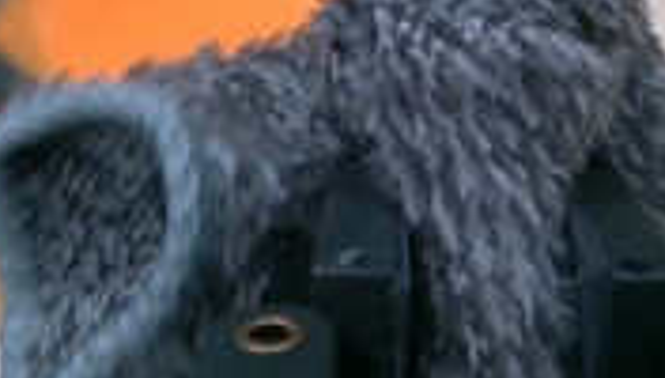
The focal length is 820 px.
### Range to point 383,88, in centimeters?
Around 8.3 cm

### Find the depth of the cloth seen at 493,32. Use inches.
Around 3.1 in

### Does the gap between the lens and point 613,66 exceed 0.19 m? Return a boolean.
False

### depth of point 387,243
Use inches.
Around 2.9 in

